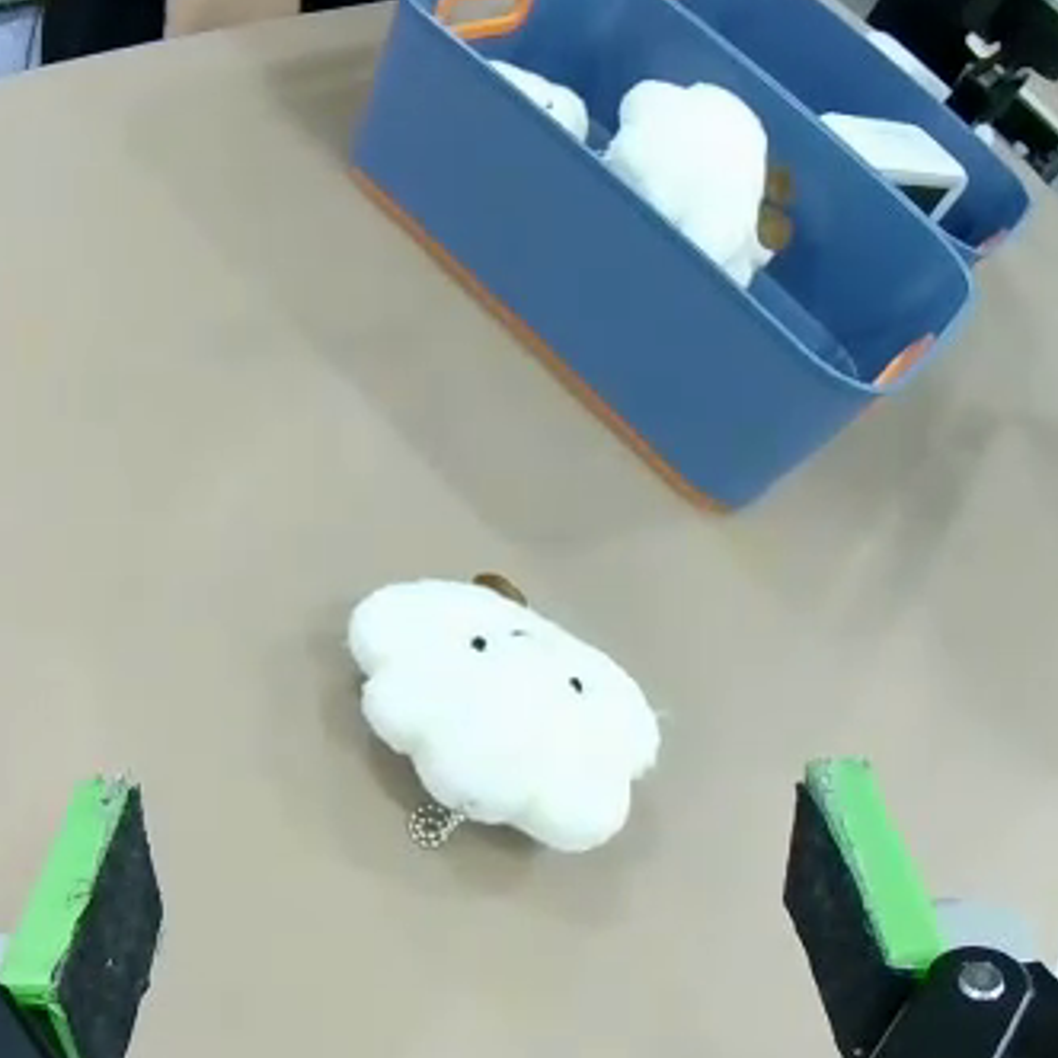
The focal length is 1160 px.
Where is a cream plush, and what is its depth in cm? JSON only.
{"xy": [506, 707], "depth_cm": 32.7}
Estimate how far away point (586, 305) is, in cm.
47.7
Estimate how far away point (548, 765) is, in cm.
32.5
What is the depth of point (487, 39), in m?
0.575
